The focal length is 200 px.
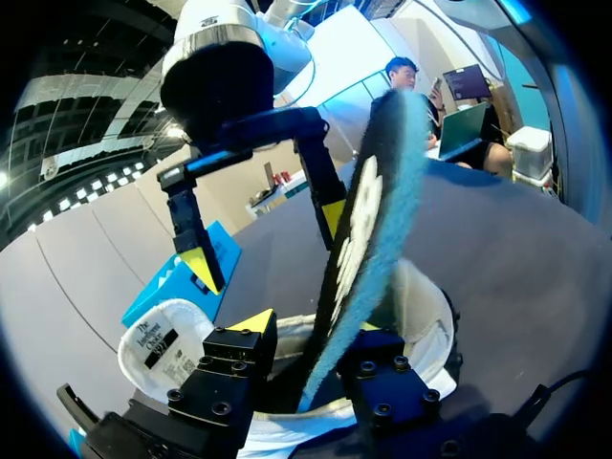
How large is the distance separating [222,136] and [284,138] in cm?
4.4

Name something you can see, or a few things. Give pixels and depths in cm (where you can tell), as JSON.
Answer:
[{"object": "teal underside", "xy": [382, 219]}, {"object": "shoe", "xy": [431, 330], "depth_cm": 8.1}, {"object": "insole", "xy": [360, 251]}]

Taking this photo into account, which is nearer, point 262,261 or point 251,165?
point 262,261

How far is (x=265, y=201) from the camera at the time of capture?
1.664 meters

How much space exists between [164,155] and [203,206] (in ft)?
18.290

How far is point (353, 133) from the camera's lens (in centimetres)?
177.3

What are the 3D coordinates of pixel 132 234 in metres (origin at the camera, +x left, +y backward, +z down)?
(1.840, -1.590, 0.007)

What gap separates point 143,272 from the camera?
1.559 meters

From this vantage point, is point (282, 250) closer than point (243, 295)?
No

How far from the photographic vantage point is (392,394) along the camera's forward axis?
0.046 meters

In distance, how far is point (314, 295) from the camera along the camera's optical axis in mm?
295

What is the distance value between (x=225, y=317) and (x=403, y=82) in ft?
4.935

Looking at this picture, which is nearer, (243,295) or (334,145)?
(243,295)

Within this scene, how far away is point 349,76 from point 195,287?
5.718 feet

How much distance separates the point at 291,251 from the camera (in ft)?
1.521

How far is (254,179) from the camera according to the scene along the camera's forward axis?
2.324 meters

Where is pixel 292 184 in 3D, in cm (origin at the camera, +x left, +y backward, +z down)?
(10.0, -164.2, -41.4)

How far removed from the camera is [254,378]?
0.204ft
